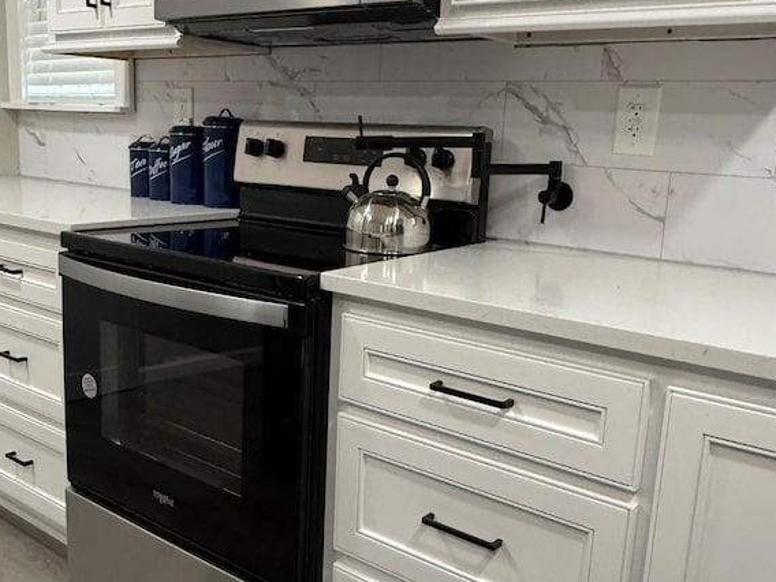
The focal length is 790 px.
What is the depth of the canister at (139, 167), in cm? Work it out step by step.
Endpoints: (142, 136), (136, 197)
Physical size ≈ 20.2 cm
Apparent size = √((142 − 136)² + (197 − 136)²) = 61 px
Distance = focal length × physical size / apparent size = 790 × 20.2 / 61 = 261.6 cm
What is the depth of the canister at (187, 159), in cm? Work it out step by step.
Endpoints: (185, 124), (185, 204)
Physical size ≈ 24.0 cm
Apparent size = 204 − 124 = 80 px
Distance = focal length × physical size / apparent size = 790 × 24.0 / 80 = 237.0 cm
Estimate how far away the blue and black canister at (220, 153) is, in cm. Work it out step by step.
Endpoints: (222, 110), (216, 208)
Physical size ≈ 28.4 cm
Apparent size = √((222 − 216)² + (208 − 110)²) = 98 px
Distance = focal length × physical size / apparent size = 790 × 28.4 / 98 = 228.9 cm
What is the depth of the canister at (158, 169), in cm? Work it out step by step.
Endpoints: (160, 138), (160, 200)
Physical size ≈ 19.7 cm
Apparent size = 200 − 138 = 62 px
Distance = focal length × physical size / apparent size = 790 × 19.7 / 62 = 251.0 cm
